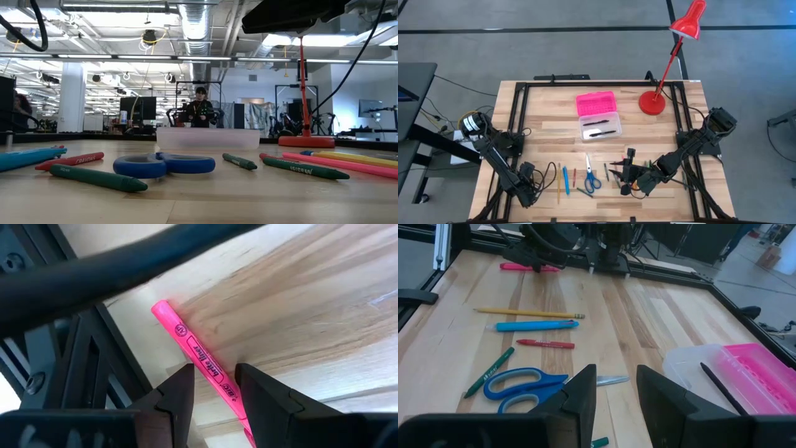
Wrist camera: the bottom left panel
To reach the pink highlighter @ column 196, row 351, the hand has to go left.
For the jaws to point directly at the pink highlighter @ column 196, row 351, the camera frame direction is up.
